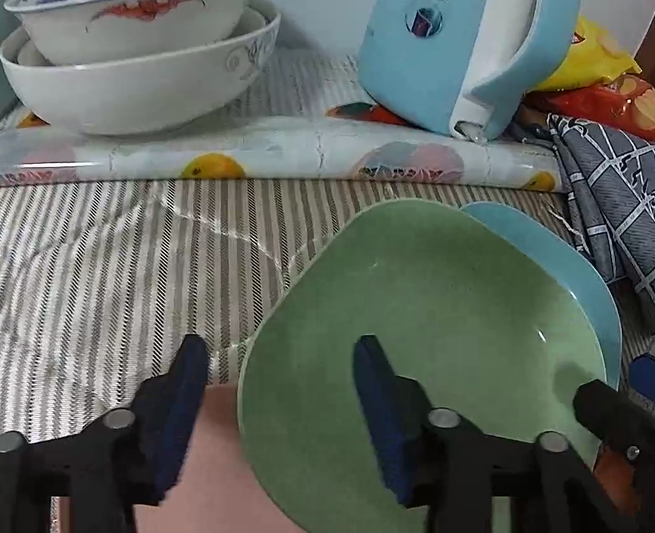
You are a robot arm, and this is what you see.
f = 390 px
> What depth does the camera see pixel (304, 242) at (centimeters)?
21.6 cm
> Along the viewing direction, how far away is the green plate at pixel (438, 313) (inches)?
6.3 in
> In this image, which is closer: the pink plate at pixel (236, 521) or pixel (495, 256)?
the pink plate at pixel (236, 521)
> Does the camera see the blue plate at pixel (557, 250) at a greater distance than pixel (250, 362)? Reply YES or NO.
YES
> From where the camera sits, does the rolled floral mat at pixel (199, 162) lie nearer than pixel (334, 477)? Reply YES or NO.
NO
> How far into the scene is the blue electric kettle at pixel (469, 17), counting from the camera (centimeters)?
20.8 cm
